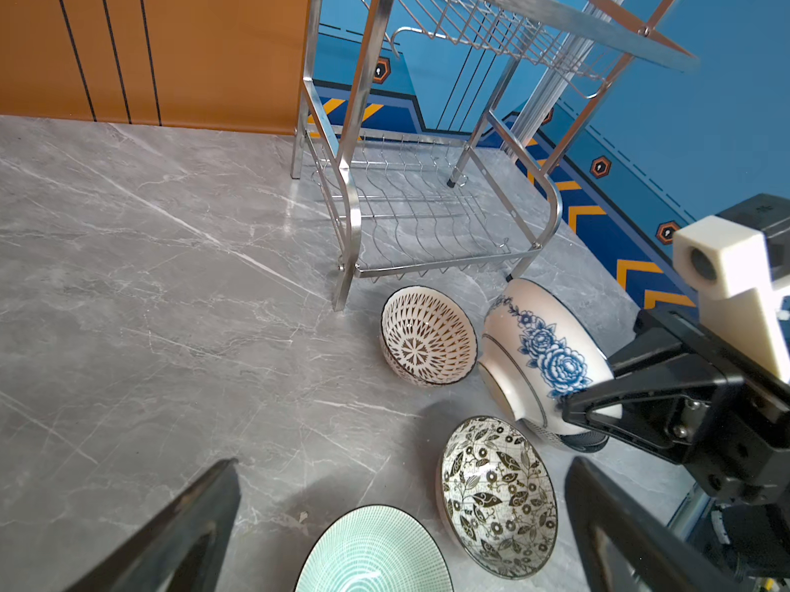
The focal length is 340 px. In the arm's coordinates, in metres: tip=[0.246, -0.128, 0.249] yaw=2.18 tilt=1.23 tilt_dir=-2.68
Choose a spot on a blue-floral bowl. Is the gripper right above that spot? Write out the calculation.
Blue-floral bowl: at (538, 350)
Going straight down, the gripper lands at: (291, 559)
Gap right in the image: about 0.110 m
Gap up in the image: about 0.089 m
Image right, in the arm's axes = (cos(yaw), sin(yaw)) = (cos(2.18), sin(2.18)) = (-0.572, 0.820)
Image up, in the arm's axes = (-sin(yaw), cos(yaw)) = (-0.820, -0.572)
Move = gap right * image right + gap up * image up = 0.110 * (-0.572, 0.820) + 0.089 * (-0.820, -0.572) = (-0.136, 0.039) m
Goal = tip + move = (0.246, -0.128) + (-0.136, 0.039) = (0.110, -0.089) m
Length of the move = sqrt((-0.136)^2 + 0.039^2) = 0.141 m
Lined up (within 0.02 m)? 0.141 >= 0.02, so no
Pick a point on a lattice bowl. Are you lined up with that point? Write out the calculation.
Lattice bowl: at (427, 337)
Going straight down, the gripper lands at: (291, 559)
Gap right in the image: about 0.114 m
Gap up in the image: about 0.205 m
Image right, in the arm's axes = (cos(yaw), sin(yaw)) = (cos(2.18), sin(2.18)) = (-0.572, 0.820)
Image up, in the arm's axes = (-sin(yaw), cos(yaw)) = (-0.820, -0.572)
Move = gap right * image right + gap up * image up = 0.114 * (-0.572, 0.820) + 0.205 * (-0.820, -0.572) = (-0.233, -0.024) m
Goal = tip + move = (0.246, -0.128) + (-0.233, -0.024) = (0.013, -0.152) m
Length of the move = sqrt((-0.233)^2 + (-0.024)^2) = 0.234 m
Lined up (within 0.02 m)? 0.234 >= 0.02, so no
